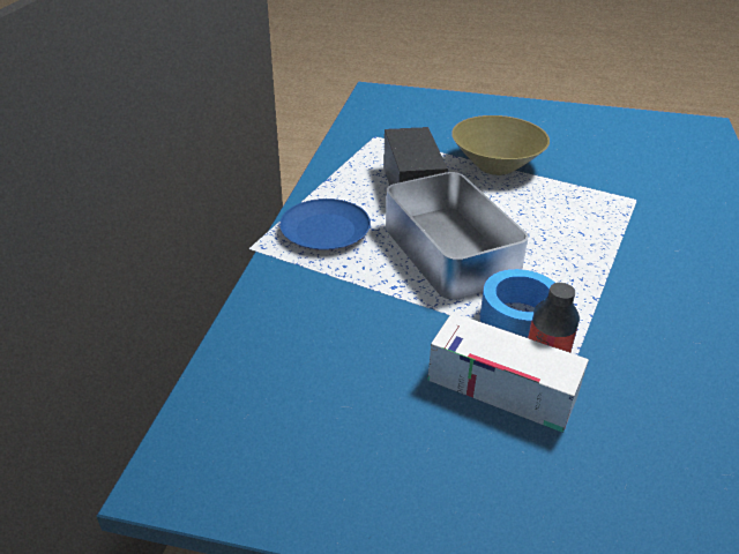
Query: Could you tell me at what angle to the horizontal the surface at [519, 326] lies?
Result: 90 degrees
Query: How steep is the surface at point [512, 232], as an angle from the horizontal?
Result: 89 degrees
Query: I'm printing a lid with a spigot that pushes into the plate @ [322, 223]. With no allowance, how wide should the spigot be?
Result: 142 mm
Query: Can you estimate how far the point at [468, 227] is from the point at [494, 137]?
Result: 287 mm
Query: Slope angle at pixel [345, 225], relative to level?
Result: 1 degree
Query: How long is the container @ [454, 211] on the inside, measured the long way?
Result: 211 mm
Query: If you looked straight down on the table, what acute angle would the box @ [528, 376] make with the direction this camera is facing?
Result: 62 degrees
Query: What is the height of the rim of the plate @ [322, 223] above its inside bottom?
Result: 15 mm
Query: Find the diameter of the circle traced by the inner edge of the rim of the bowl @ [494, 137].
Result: 170 mm
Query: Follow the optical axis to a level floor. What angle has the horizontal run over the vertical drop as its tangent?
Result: 52 degrees
